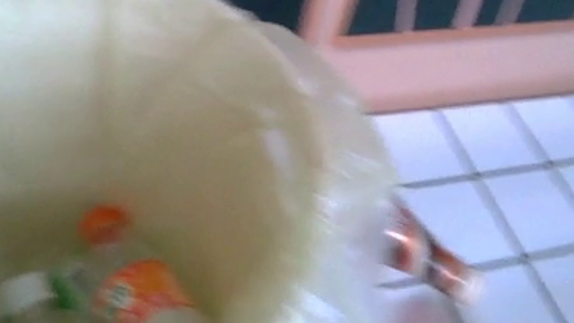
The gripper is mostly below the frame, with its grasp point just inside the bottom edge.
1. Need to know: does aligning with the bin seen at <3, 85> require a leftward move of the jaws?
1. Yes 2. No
1
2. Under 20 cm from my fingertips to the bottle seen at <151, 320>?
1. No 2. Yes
1
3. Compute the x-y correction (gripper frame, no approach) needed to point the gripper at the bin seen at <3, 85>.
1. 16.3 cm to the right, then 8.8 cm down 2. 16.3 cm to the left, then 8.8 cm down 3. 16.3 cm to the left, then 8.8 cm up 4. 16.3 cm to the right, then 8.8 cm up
2
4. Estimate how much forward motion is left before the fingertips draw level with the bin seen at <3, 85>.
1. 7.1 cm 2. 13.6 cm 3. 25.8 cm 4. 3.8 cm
3
